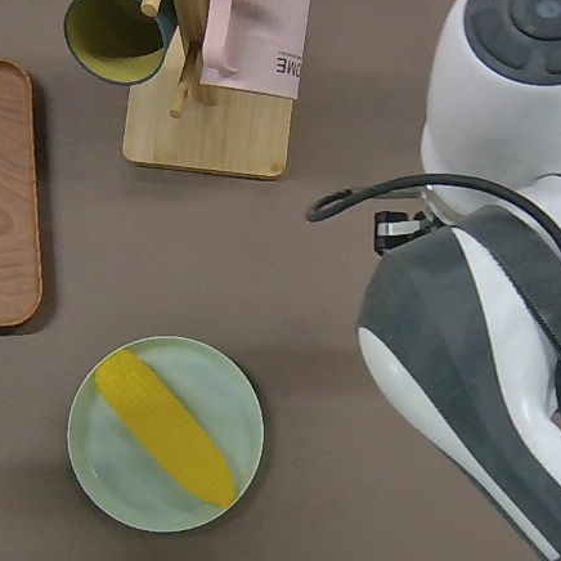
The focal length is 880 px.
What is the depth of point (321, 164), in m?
0.874
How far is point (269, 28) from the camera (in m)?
0.680
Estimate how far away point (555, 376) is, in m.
0.384
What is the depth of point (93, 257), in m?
0.862
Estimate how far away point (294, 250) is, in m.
0.867
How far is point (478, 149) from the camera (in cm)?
41.6
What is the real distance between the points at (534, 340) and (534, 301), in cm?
1.6
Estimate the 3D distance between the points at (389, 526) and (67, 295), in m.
0.382
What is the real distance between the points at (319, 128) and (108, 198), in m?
0.221
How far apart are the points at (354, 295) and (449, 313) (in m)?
0.485
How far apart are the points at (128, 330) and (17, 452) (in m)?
0.158
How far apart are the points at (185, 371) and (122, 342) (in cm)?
6.6
